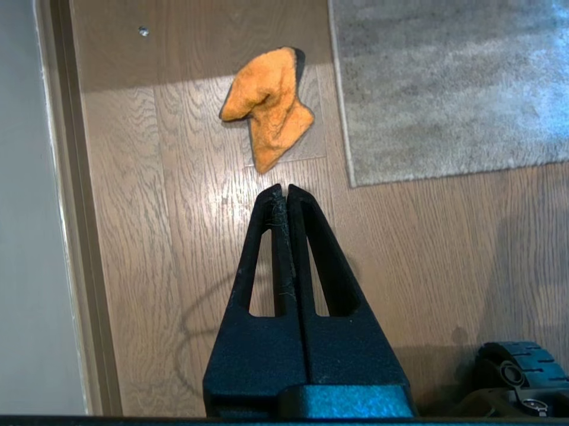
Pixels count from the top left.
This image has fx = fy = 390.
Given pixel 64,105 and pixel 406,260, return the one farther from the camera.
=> Pixel 406,260.
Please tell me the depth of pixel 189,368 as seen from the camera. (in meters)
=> 0.598 m.
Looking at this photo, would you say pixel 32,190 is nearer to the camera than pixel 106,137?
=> Yes.
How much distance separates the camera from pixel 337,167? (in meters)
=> 0.603 m.
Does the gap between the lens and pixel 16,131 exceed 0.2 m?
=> Yes.
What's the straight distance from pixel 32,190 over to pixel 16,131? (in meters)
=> 0.072 m.
